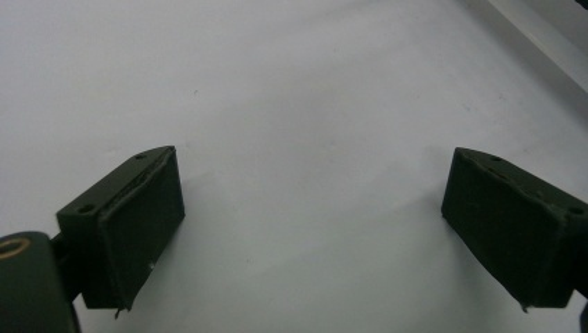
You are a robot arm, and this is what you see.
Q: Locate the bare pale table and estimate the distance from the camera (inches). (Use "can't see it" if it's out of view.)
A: (298, 104), 6 inches
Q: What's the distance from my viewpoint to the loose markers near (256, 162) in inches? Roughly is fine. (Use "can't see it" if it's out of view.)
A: can't see it
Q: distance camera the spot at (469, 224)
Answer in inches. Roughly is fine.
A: Around 4 inches.
